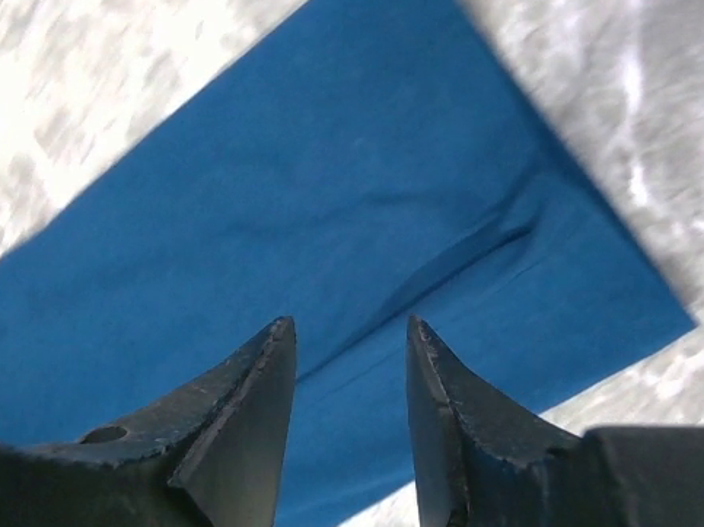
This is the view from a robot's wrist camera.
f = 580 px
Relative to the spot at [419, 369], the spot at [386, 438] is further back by 6 inches.
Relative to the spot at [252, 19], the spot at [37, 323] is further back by 2 inches.
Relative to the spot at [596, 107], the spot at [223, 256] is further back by 2 inches.
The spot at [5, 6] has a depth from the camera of 10 inches.
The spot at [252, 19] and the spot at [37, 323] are 7 inches apart.
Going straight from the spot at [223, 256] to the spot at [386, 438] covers 5 inches.
